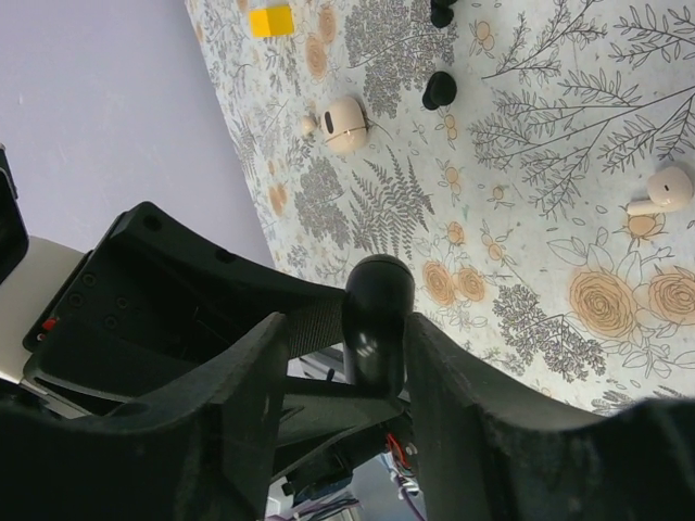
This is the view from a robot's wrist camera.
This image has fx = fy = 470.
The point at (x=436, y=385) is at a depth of 0.102 m.
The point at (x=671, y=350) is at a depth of 0.227 m.
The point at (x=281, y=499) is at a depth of 0.500 m.
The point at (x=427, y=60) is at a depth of 0.307 m.
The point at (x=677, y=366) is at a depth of 0.227 m.
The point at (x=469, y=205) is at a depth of 0.320 m.
